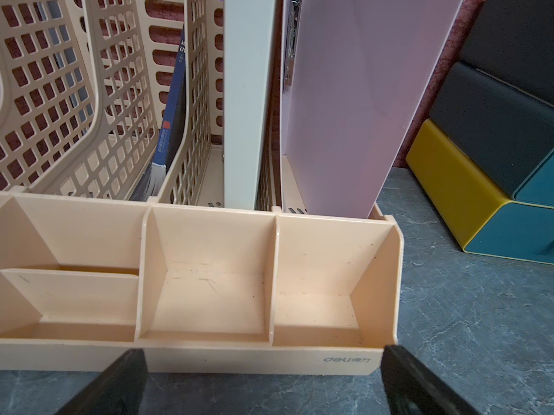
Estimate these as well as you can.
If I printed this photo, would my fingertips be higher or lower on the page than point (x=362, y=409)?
higher

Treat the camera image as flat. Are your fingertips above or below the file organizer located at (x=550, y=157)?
below

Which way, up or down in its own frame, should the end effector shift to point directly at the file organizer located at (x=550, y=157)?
up

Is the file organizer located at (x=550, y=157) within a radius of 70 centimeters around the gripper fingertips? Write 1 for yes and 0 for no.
1

